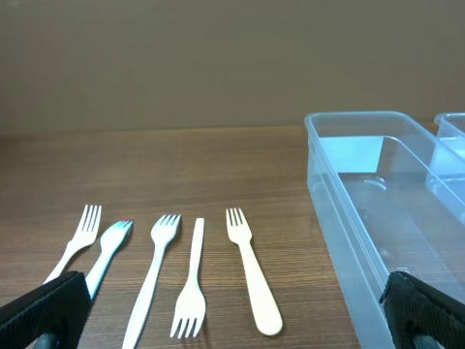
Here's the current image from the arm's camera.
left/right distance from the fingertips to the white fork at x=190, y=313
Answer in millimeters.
left: 42 millimetres
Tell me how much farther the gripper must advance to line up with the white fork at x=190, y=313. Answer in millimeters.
about 123 millimetres
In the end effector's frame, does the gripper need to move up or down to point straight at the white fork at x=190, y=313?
down
